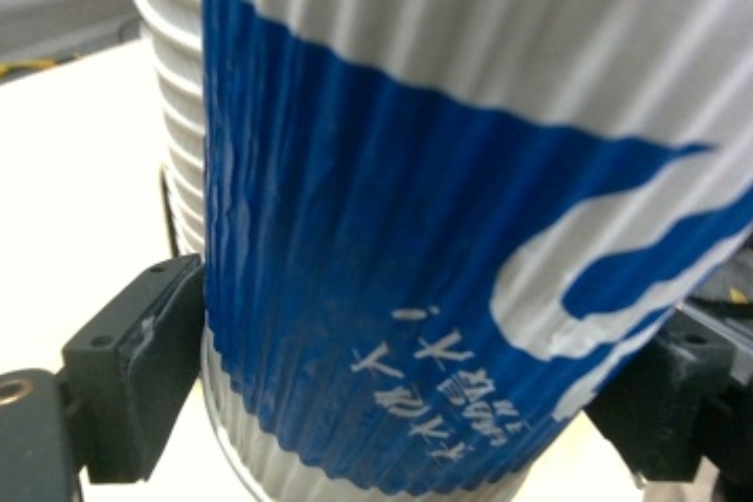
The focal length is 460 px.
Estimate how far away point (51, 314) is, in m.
0.288
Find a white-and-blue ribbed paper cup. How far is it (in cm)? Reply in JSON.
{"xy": [486, 168], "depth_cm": 4.2}
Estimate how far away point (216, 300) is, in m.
0.071
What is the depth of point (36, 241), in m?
0.322
